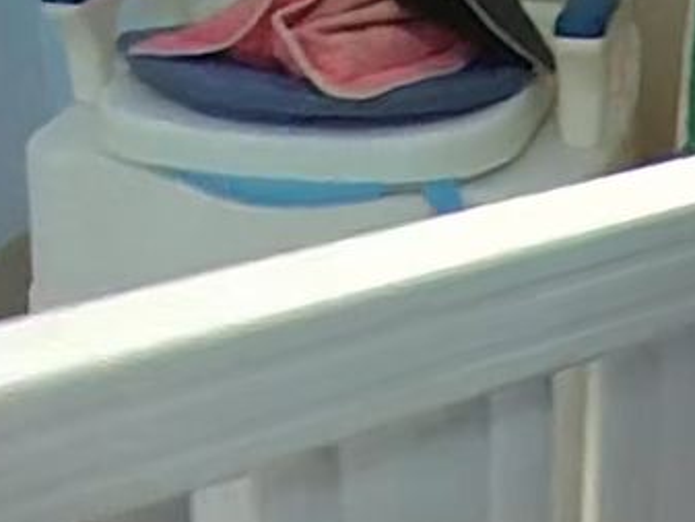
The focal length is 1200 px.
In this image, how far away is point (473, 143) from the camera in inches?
35.87

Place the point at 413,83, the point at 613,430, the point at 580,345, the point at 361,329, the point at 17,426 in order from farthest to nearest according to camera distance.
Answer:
the point at 413,83
the point at 613,430
the point at 580,345
the point at 361,329
the point at 17,426

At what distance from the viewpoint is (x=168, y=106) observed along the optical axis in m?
0.89

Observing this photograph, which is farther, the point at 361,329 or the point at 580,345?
the point at 580,345

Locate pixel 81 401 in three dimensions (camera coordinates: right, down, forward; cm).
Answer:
(-5.8, 3.1, 26.3)

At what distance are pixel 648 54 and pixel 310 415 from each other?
0.85 m

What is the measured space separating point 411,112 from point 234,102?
0.13 metres

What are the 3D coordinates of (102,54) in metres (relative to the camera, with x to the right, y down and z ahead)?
(-0.209, -0.176, 1.018)

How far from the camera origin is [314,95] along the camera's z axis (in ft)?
2.73

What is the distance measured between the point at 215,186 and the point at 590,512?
0.54 m

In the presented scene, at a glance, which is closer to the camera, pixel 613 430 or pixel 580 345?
pixel 580 345

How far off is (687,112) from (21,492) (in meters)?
0.54

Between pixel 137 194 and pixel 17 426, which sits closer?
pixel 17 426

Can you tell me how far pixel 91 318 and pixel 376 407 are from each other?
7.5 cm

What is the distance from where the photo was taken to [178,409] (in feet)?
0.91

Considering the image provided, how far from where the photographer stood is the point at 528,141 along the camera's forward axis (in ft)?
3.21

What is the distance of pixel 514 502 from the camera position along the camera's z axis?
369 mm

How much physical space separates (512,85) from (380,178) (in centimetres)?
14.6

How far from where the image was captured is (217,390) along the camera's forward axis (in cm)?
28.0

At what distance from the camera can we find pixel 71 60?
1.02 m

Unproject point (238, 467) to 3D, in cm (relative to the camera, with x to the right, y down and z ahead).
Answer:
(-2.6, 4.9, 28.9)

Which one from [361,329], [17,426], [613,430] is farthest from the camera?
[613,430]

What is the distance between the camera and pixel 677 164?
0.38 metres
